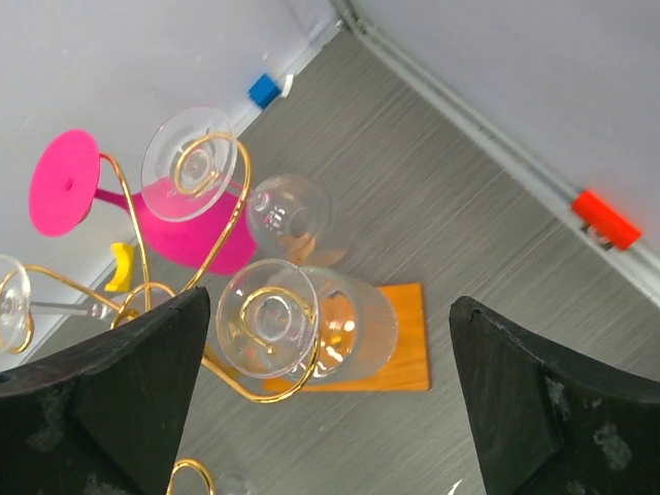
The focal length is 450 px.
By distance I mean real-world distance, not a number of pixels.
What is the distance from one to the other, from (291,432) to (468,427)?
0.219 m

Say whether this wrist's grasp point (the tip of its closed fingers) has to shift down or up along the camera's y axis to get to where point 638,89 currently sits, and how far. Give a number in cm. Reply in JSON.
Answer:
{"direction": "up", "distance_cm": 11.8}

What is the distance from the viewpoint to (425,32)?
19.37 inches

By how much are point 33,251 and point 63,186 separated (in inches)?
16.52

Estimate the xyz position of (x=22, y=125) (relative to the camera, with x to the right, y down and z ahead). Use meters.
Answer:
(-0.352, -0.140, 0.510)

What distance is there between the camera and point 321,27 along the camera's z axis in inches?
25.75

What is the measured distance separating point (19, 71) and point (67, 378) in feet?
1.731

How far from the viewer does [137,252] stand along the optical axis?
0.729 metres

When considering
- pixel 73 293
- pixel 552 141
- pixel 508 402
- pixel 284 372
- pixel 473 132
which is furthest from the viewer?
pixel 73 293

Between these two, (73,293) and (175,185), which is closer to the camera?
(175,185)

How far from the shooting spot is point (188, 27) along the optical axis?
1.789 feet

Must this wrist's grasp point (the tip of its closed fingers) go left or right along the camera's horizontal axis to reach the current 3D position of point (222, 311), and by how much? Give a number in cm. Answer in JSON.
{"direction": "left", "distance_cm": 5.2}

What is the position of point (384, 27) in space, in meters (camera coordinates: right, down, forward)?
(0.072, -0.294, 0.593)

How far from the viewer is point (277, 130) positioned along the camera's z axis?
2.168ft

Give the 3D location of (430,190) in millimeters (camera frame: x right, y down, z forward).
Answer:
(124, -71, 550)

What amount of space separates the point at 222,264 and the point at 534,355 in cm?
34.7

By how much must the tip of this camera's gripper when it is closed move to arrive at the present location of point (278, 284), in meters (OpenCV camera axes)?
(-0.024, 0.001, 0.070)

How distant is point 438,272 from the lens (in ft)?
1.729

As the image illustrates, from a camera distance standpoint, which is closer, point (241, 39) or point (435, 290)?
point (435, 290)

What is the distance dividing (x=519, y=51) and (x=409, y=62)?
0.810ft

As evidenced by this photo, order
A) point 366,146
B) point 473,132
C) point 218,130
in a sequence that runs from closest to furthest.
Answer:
1. point 218,130
2. point 473,132
3. point 366,146

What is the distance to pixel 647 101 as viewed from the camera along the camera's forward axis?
0.918ft

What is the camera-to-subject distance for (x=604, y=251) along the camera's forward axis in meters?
0.463

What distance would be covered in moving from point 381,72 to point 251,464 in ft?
1.806

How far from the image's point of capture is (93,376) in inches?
3.11

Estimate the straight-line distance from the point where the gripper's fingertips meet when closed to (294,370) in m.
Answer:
0.073

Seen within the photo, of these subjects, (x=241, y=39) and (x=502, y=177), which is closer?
(x=502, y=177)
